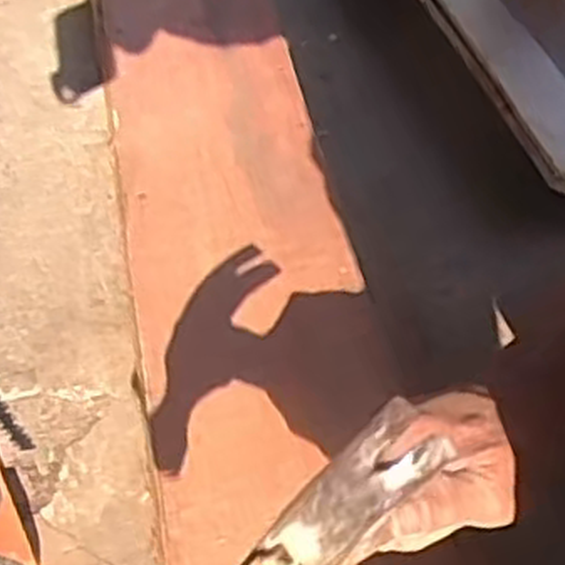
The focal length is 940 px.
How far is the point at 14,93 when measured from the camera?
2.744 feet

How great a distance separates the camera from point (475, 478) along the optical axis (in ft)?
1.265

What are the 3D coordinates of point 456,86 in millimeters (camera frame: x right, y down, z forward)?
(163, -183, 877)

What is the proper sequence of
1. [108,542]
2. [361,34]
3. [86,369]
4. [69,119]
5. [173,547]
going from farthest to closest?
1. [361,34]
2. [69,119]
3. [86,369]
4. [108,542]
5. [173,547]

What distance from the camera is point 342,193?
0.769 metres

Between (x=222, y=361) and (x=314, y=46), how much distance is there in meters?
0.440

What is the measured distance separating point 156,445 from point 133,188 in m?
0.213

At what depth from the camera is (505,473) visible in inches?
15.36

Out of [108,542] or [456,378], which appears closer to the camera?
[108,542]

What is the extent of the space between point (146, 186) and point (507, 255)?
27.5 centimetres

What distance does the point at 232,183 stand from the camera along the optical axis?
2.271 feet

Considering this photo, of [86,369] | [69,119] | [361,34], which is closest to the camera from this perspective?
[86,369]

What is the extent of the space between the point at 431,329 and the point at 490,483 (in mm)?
308

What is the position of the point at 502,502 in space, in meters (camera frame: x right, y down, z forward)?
(0.091, 0.091, 0.389)

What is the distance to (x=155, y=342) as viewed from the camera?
585 mm

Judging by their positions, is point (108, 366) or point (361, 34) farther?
point (361, 34)

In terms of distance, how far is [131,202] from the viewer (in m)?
0.663

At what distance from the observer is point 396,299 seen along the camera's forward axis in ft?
2.247

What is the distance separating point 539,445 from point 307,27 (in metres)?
0.598

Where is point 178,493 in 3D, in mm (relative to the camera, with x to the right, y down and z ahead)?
(-57, 115, 515)

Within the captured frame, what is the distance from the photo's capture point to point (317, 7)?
3.127 ft

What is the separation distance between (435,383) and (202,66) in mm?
322

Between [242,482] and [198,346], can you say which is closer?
[242,482]
